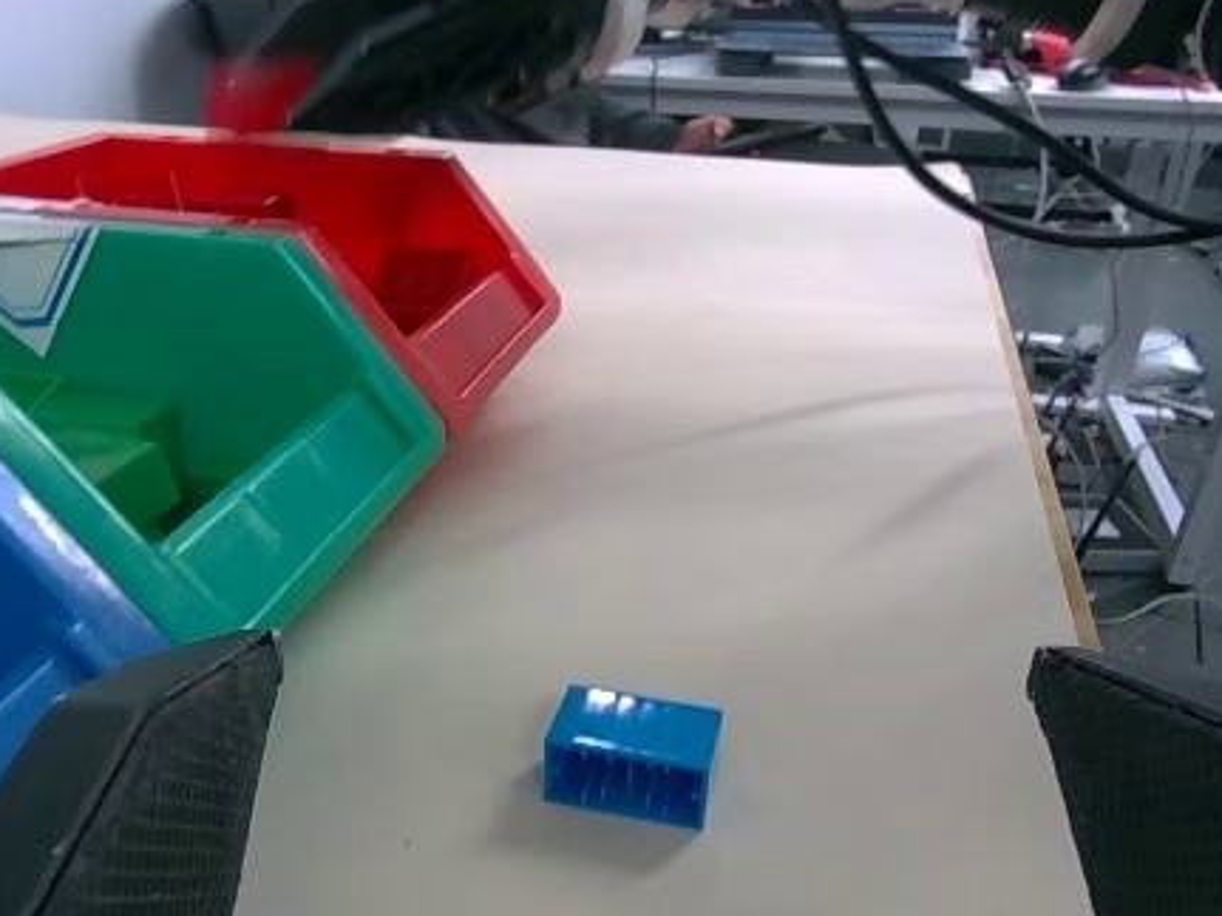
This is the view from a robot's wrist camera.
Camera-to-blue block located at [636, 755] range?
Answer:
Around 206 mm
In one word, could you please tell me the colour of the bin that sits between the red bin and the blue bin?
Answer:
Green
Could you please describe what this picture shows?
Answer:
A small blue block lies on a pale tabletop between two dark gripper fingers, with red, green and blue bins on the left and a cluttered workspace in the background.
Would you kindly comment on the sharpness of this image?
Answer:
The image is somewhat soft, with blur on the dark object at the top left.
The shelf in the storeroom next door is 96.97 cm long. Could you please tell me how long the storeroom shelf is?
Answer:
96.97 cm
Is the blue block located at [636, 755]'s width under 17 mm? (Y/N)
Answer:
N
